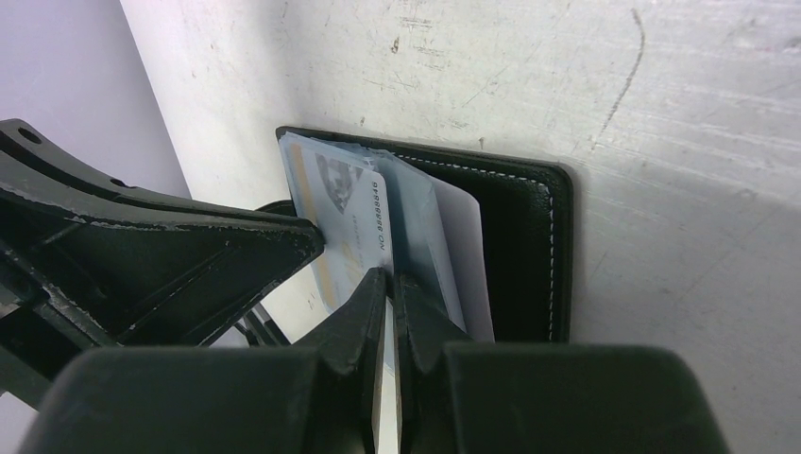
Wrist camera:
The card holder at pixel [521, 188]: left or right of the hand?
right
